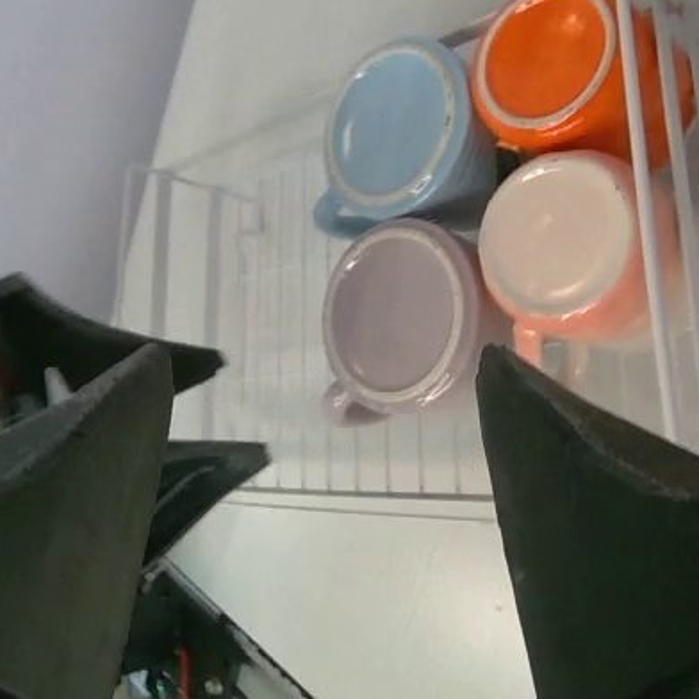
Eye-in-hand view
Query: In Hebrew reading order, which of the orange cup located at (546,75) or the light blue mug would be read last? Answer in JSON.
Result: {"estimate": "the light blue mug"}
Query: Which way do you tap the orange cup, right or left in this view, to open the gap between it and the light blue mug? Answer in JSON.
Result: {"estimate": "right"}
